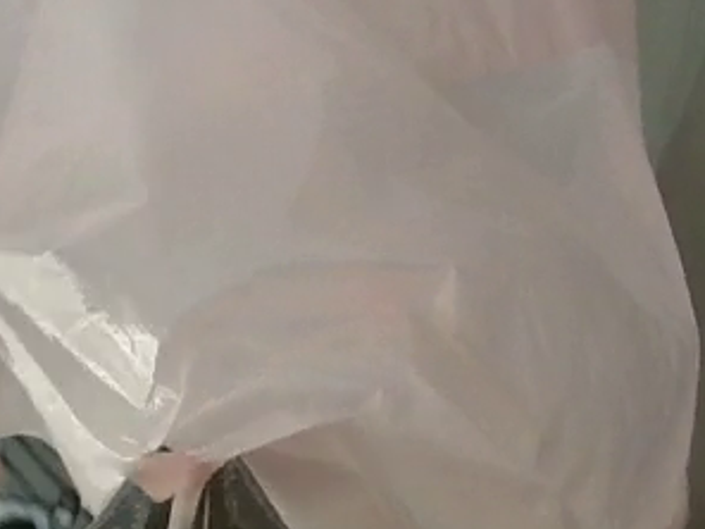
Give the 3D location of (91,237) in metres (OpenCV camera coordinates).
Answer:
(-0.050, -0.005, 0.175)

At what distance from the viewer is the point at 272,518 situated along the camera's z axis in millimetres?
111

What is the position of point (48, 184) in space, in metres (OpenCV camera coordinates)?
(-0.061, -0.016, 0.184)

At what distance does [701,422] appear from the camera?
0.403 m

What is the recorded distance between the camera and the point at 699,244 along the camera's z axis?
0.428 metres

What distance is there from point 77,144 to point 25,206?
0.055 ft

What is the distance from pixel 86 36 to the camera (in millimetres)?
202

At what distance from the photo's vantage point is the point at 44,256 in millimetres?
175

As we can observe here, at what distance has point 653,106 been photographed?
18.35 inches

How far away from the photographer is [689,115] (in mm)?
450

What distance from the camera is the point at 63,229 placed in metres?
0.178

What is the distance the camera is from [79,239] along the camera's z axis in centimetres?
17.5

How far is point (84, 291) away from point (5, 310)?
18 millimetres

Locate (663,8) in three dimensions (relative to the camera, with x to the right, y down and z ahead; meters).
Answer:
(0.145, -0.120, 0.479)
